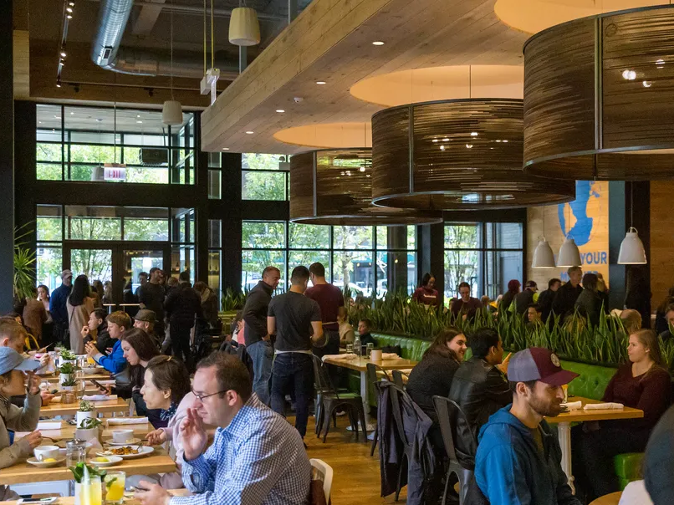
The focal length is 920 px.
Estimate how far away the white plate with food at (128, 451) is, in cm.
422.3
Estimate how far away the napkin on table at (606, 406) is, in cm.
577.0
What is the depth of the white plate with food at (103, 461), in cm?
397.5
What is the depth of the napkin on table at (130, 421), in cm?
515.2
